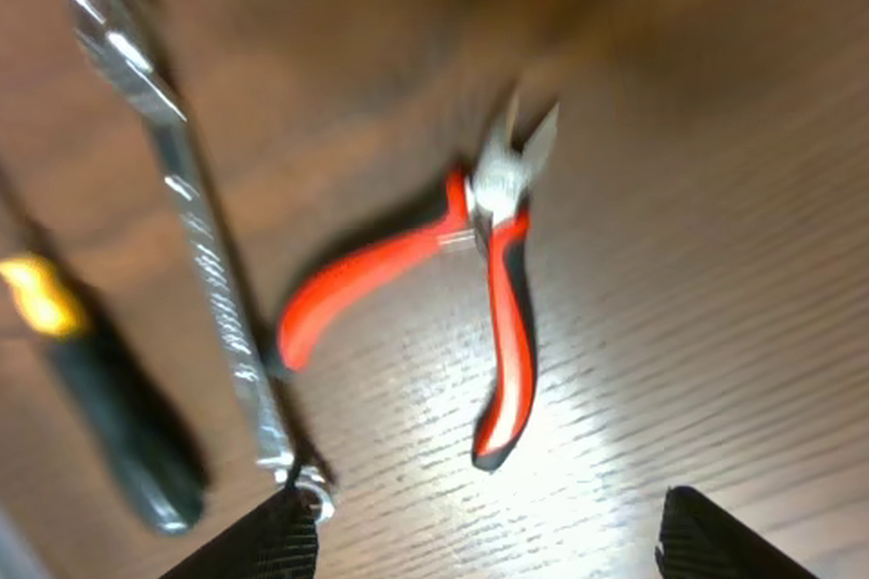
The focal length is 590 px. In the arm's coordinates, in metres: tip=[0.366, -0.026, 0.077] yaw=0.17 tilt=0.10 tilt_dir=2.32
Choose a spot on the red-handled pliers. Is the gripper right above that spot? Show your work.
Red-handled pliers: pixel (479, 204)
Where the gripper would land: (501, 338)
Gap right in the image ≈ -0.006 m
Gap up in the image ≈ 0.041 m
Image right, in the arm's axes = (cos(yaw), sin(yaw)) = (cos(0.17), sin(0.17)) = (0.986, 0.169)
Image up, in the arm's axes = (-sin(yaw), cos(yaw)) = (-0.169, 0.986)
Move = gap right × image right + gap up × image up = -0.006 × (0.986, 0.169) + 0.041 × (-0.169, 0.986) = (-0.013, 0.039) m
Target = tip + move = (0.366, -0.026) + (-0.013, 0.039) = (0.353, 0.013) m
Distance to move = √((-0.013)² + 0.039²) = 0.041 m
Lined up (within 0.02 m)? 0.041 ≥ 0.02, so no
